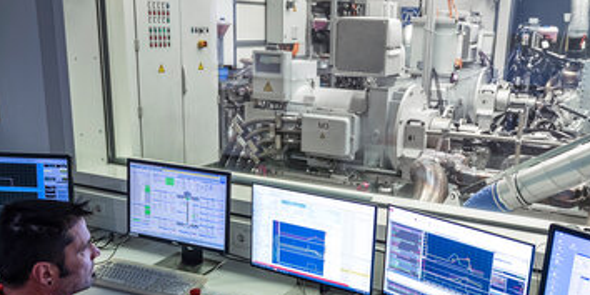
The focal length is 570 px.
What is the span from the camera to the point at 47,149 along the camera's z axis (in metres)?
2.77

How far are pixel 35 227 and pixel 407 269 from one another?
988mm

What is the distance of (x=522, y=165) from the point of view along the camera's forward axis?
2.64m

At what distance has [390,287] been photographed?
1.74 metres

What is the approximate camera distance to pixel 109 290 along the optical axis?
203cm

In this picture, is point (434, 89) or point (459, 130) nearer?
point (459, 130)

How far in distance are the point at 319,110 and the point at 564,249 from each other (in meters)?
1.98

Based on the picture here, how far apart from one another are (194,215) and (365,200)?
64cm

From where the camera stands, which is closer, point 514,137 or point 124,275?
point 124,275

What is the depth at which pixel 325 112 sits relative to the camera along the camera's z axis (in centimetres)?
321

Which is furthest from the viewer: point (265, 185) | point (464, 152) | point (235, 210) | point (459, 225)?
point (464, 152)

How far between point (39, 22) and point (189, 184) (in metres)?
1.12

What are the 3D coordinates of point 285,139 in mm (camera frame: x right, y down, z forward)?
(-45, -47, 3407)

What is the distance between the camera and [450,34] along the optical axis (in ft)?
12.9

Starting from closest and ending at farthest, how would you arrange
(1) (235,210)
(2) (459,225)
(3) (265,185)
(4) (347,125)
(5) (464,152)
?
(2) (459,225)
(3) (265,185)
(1) (235,210)
(4) (347,125)
(5) (464,152)

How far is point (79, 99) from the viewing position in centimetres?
266

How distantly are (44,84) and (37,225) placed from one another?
1474 mm

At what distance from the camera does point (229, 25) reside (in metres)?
6.08

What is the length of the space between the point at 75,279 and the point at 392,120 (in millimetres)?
2142

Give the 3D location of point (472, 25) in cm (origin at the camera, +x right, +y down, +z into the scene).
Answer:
(158, -108, 492)

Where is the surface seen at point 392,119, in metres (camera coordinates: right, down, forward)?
(0.56, -0.16, 3.20)

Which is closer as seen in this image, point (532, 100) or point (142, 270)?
point (142, 270)

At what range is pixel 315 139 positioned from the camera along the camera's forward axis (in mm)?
3122
